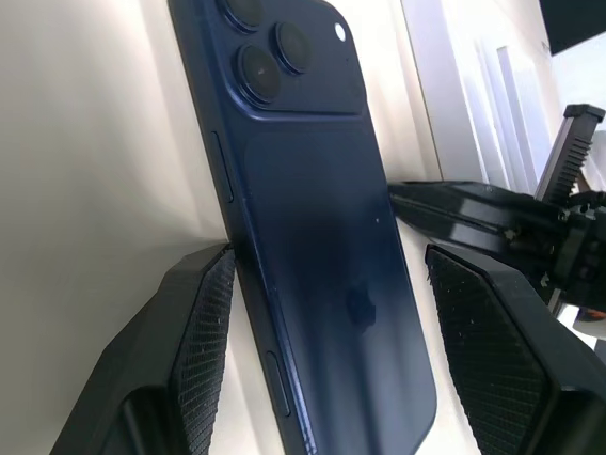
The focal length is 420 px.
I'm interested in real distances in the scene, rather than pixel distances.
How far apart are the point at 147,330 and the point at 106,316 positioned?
0.049 ft

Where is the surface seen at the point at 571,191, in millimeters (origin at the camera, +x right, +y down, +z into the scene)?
(121, -16, 190)

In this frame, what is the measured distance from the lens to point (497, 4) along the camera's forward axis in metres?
0.341

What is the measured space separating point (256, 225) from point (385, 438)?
0.078m

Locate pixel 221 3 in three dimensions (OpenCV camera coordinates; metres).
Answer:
(-0.019, -0.052, 0.095)

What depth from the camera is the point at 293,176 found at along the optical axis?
4.42 inches

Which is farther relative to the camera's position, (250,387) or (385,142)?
(385,142)

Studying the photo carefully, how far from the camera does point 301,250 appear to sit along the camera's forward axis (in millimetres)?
110

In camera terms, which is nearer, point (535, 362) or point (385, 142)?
point (535, 362)

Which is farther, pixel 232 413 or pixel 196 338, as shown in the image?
pixel 232 413

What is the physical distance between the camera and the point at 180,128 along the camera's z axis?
0.098 m

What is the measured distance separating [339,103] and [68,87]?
0.261 feet

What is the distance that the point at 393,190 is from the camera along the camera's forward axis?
0.520ft

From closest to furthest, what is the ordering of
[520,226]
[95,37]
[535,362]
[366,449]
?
[535,362], [95,37], [366,449], [520,226]

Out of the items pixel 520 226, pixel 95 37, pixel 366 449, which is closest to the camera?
pixel 95 37

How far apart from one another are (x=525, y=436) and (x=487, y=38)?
280mm

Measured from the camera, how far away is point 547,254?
0.167 m

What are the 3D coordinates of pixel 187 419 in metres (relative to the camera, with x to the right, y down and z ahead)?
(-0.018, 0.030, 0.065)

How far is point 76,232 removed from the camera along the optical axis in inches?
3.06

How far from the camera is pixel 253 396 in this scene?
0.341 ft

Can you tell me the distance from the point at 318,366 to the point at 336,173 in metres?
0.056

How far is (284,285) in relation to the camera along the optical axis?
101mm

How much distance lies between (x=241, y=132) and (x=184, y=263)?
1.32 inches
